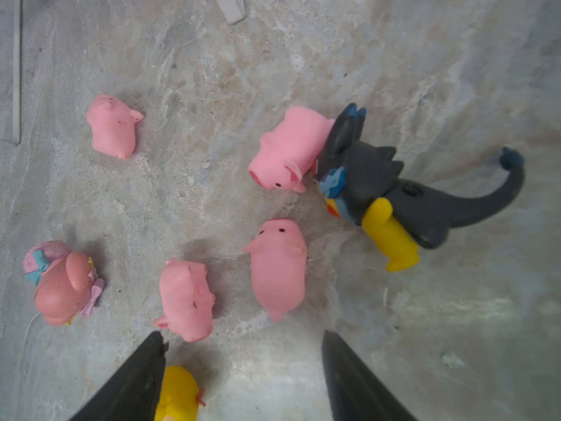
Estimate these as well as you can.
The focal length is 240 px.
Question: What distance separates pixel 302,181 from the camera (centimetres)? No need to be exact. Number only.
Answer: 15

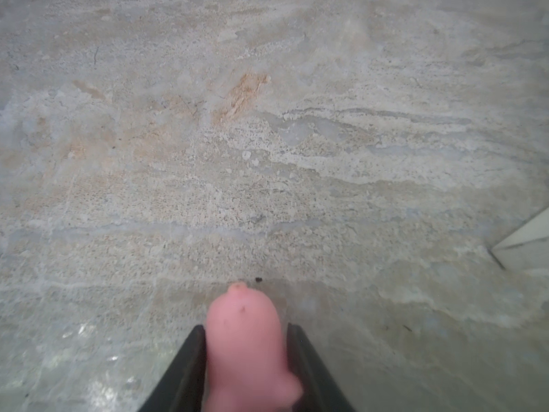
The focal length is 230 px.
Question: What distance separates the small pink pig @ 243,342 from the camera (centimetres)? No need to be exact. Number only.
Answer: 8

